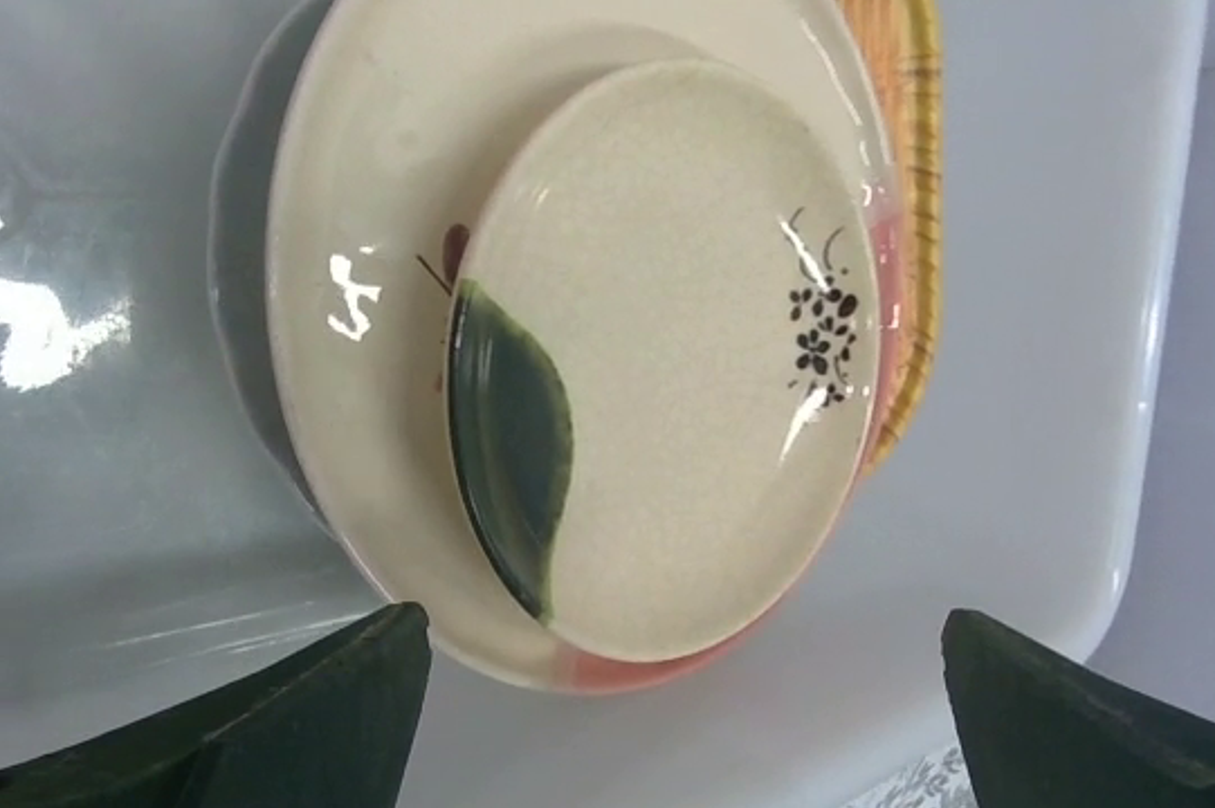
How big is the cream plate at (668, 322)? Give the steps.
True size ≈ 15.8 cm
Edges: (644, 661), (682, 61)
Size in pixels = √((682 - 644)² + (661 - 61)²) = 601 px
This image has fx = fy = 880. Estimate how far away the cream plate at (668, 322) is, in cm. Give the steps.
Depth = focal length × true size / size in pixels = 880 × 15.8 / 601 = 23.1 cm
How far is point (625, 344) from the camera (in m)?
0.231
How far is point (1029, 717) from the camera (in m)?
0.112
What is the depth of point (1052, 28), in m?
0.311
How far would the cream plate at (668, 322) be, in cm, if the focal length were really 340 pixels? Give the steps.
Depth = focal length × true size / size in pixels = 340 × 15.8 / 601 = 8.9 cm
